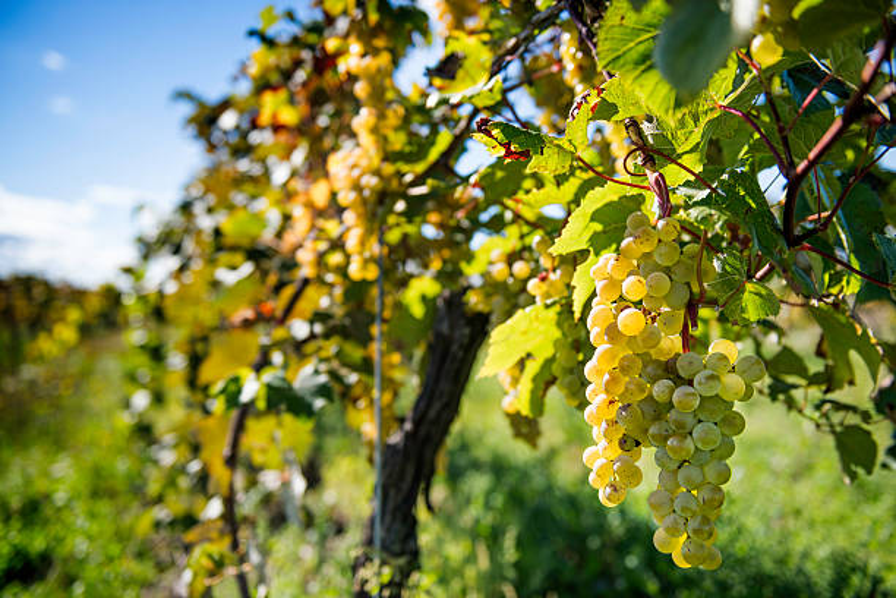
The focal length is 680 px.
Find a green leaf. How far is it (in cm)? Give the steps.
Pixel: (598, 220)
Endpoints: (554, 254), (643, 195)
Apparent size = √((643 − 554)² + (254 − 195)²) = 107 px
Actual size ≈ 7.2 cm
Distance from the camera = focal length × actual size ÷ apparent size = 680 × 7.2 ÷ 107 = 45.8 cm
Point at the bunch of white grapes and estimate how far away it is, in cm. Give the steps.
Pixel: (662, 389)
Endpoints: (636, 213), (685, 565)
Apparent size = √((685 − 636)² + (565 − 213)²) = 355 px
Actual size ≈ 21.2 cm
Distance from the camera = focal length × actual size ÷ apparent size = 680 × 21.2 ÷ 355 = 40.6 cm
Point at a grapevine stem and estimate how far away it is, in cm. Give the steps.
Pixel: (844, 266)
Endpoints: (801, 245), (892, 288)
Apparent size = √((892 − 801)² + (288 − 245)²) = 101 px
Actual size ≈ 5.9 cm
Distance from the camera = focal length × actual size ÷ apparent size = 680 × 5.9 ÷ 101 = 39.7 cm
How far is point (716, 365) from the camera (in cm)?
39.5
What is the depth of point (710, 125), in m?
0.417
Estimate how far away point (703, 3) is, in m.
0.280
